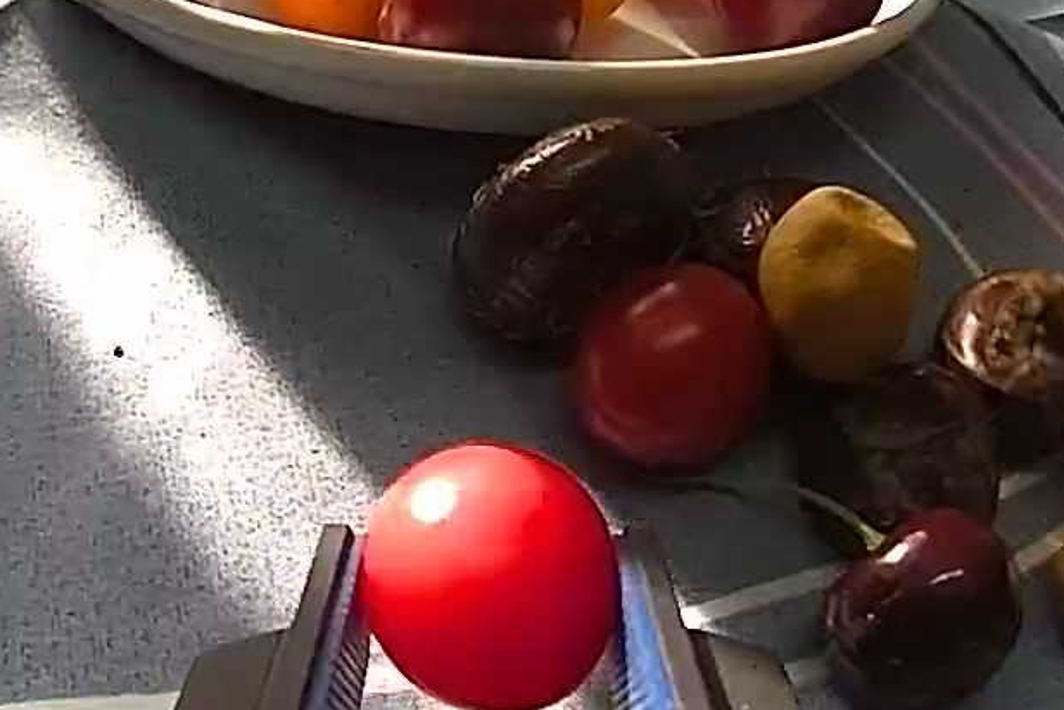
When the bright red round fruit @ <489, 581> and the yellowish citrus @ <836, 280> are slid together sideways, which edge of the bright red round fruit @ <489, 581> makes contact, left or right?
A. left
B. right
Answer: B
Discarding the one that sits higher in the picture, which of the yellowish citrus @ <836, 280> or the dark plum @ <921, 612> is kept?
A. the yellowish citrus
B. the dark plum
Answer: B
A list of the two items meant to run from right to left was accidentally written left to right. Which item heads that mistaken list, the dark plum @ <921, 612> or the red plum @ <667, 365>?
A. the dark plum
B. the red plum
Answer: B
If the image were flipped horizontally, which would be further left, the red plum @ <667, 365> or the dark plum @ <921, 612>?
A. the red plum
B. the dark plum
Answer: B
Which way, right or left, should you tell someone standing in front of the camera and facing it to turn so the yellowish citrus @ <836, 280> is straight ahead?
A. right
B. left
Answer: B
